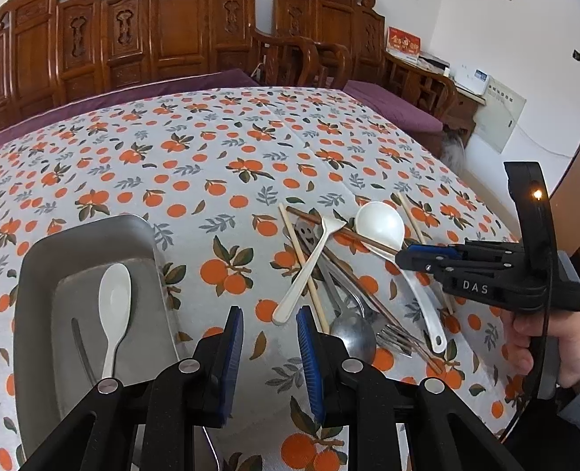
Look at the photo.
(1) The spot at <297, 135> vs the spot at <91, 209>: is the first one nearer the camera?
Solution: no
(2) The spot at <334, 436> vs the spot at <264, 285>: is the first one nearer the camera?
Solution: yes
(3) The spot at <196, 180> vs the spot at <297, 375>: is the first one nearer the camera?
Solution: no
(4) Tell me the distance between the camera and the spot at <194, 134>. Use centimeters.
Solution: 40.3 centimetres
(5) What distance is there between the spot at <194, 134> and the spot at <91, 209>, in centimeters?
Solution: 21.2 centimetres
